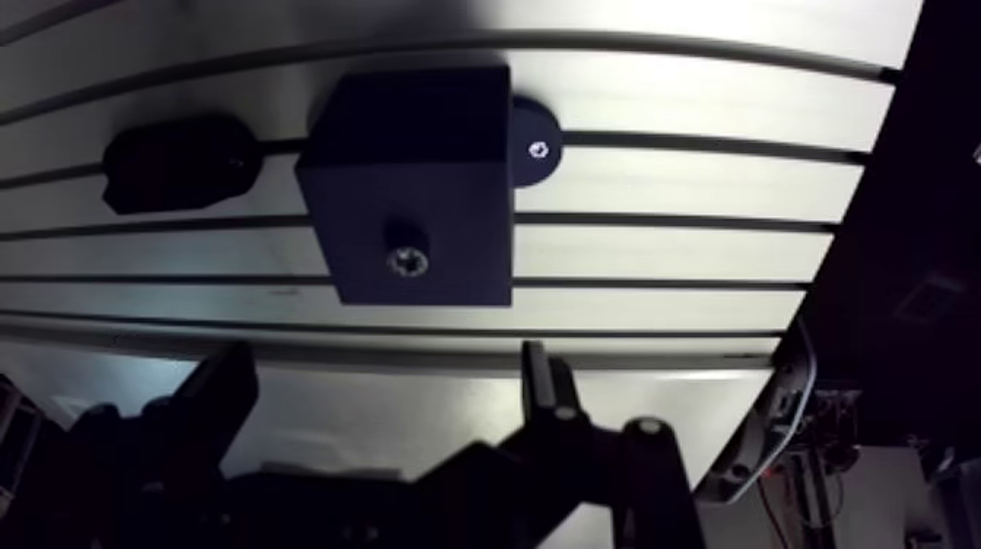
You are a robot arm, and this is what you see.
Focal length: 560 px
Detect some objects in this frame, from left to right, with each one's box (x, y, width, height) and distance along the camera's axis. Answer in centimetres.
black plastic part: [104, 115, 159, 100], 25.3 cm
dark blue box: [295, 67, 219, 238], 18.6 cm
black plastic part: [508, 96, 55, 92], 23.8 cm

